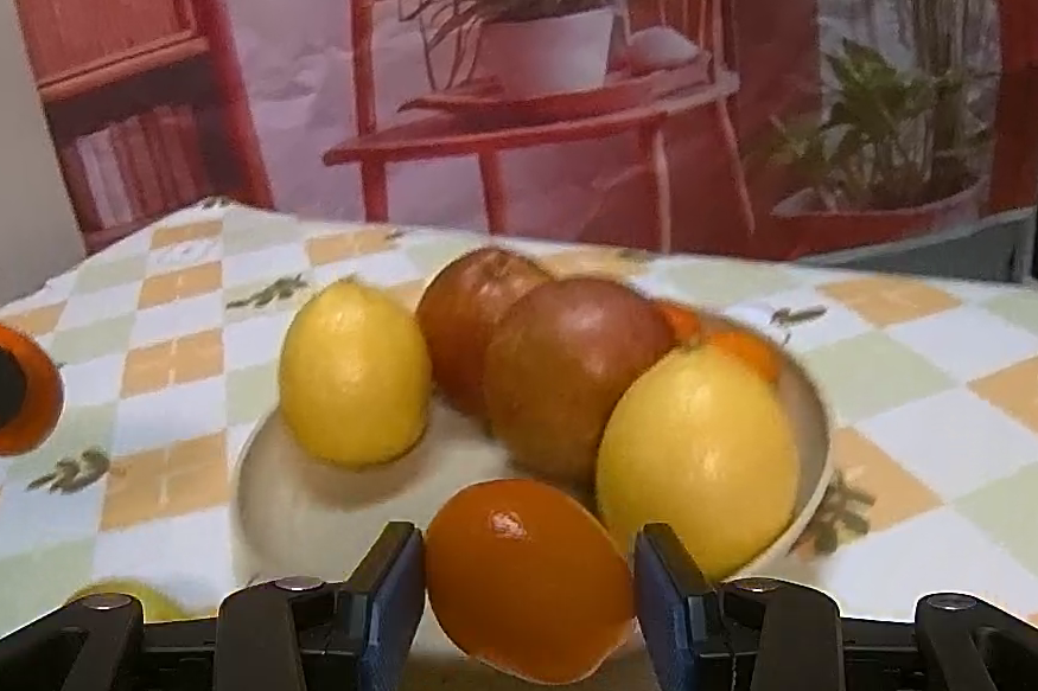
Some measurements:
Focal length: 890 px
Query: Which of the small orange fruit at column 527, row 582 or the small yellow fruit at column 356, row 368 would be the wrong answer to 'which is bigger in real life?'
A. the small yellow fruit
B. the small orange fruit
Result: B. the small orange fruit
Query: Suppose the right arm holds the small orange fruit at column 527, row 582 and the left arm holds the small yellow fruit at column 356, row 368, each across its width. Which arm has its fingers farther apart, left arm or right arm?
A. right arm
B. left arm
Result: B. left arm
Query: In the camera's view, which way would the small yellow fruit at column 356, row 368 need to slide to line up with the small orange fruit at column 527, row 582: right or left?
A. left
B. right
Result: B. right
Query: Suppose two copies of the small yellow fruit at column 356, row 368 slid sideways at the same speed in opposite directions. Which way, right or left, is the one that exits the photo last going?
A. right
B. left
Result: A. right
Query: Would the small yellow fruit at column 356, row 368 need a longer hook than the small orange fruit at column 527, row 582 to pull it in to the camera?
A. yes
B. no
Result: A. yes
